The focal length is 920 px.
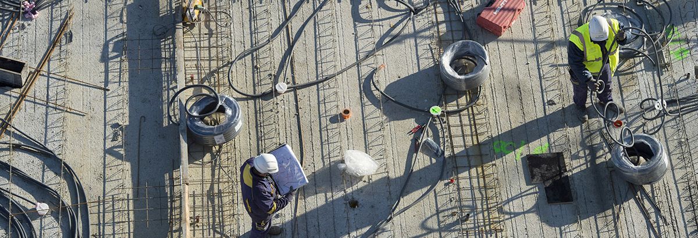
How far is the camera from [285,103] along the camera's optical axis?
19859 millimetres

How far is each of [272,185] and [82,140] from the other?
15.7 feet

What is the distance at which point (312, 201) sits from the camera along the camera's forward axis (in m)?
19.0

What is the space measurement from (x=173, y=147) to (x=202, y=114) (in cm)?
121

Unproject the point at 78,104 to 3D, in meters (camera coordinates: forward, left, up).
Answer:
(19.73, 5.81, 0.32)

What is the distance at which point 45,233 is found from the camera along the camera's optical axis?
18.7m

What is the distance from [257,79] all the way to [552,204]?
6852mm

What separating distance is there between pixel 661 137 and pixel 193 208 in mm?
10066

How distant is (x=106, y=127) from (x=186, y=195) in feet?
8.13

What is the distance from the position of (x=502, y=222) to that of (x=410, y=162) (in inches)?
89.9

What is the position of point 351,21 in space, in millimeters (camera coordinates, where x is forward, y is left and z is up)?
(20672, -46, 2195)

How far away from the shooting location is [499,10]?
2053cm

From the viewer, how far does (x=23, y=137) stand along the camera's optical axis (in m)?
19.4

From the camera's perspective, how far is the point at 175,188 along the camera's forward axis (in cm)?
1898

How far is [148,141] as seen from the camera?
63.8 ft

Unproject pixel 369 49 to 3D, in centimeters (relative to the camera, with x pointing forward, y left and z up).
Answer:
(2047, -46, 155)

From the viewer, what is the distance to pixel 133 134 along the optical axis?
64.0ft

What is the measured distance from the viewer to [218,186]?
62.6ft
